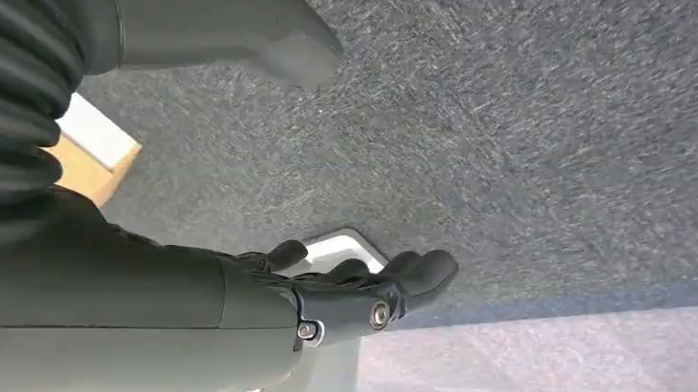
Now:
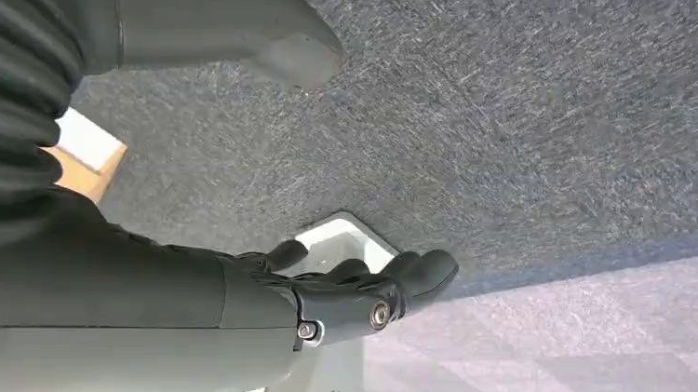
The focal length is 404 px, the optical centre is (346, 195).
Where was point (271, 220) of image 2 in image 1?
[276, 230]
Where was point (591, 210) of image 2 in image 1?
[598, 249]
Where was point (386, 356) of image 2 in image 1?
[381, 375]
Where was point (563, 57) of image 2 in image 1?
[578, 95]
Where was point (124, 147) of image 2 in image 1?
[138, 147]
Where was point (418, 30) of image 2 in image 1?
[434, 57]
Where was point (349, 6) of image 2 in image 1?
[368, 30]
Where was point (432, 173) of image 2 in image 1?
[439, 198]
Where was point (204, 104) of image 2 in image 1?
[219, 112]
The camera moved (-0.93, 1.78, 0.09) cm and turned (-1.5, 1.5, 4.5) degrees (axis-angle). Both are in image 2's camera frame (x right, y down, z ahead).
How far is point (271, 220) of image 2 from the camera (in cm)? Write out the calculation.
In image 1: (276, 230)
Lens distortion: small
With the camera's turn undone = (276, 230) rotated by (1.5, -1.5, -4.5) degrees = (268, 225)
Shift in y = 225 - 220 = 5 px, too small to triangulate
Estimated depth ≈ 141.1 cm
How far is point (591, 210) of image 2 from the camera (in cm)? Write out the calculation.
In image 1: (598, 249)
Lens distortion: small
With the camera's turn undone = (598, 249) rotated by (1.5, -1.5, -4.5) degrees = (586, 218)
Shift in y = 218 - 210 = 8 px, too small to triangulate
Estimated depth ≈ 92.4 cm
